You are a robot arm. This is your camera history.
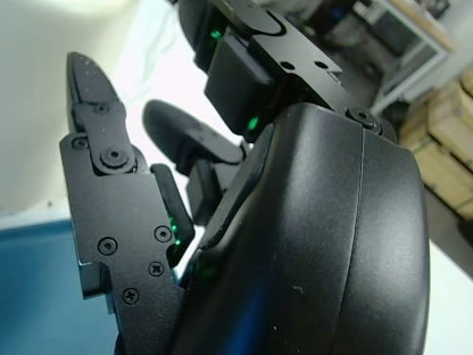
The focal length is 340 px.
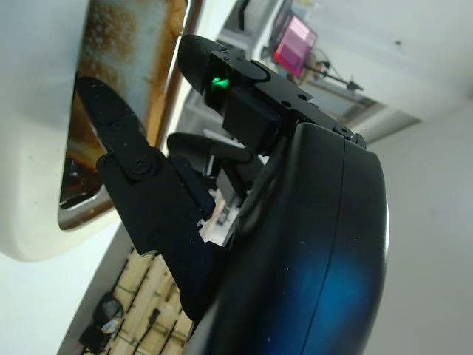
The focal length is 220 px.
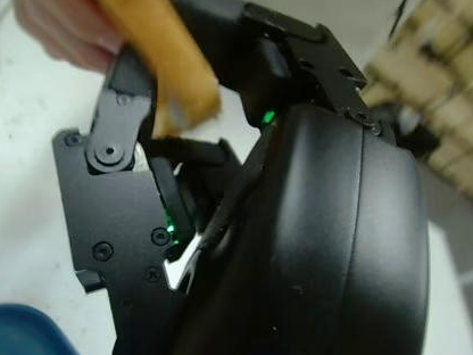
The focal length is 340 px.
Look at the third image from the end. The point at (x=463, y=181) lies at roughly 3.024 m from the camera.
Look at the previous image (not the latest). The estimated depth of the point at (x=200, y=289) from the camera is 0.065 m.
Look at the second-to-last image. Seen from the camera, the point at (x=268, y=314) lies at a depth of 0.050 m.
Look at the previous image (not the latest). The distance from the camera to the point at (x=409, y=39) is 2.585 m.
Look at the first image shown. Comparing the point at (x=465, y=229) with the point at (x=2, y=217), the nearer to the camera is the point at (x=2, y=217).
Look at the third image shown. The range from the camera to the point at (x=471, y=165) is 3.580 m.
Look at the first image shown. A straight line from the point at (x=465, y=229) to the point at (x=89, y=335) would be 3.598 m long.
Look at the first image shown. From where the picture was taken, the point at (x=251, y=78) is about 0.098 m away.
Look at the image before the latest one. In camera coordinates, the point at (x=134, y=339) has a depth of 2.900 m.
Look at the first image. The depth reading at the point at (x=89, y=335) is 0.205 m.
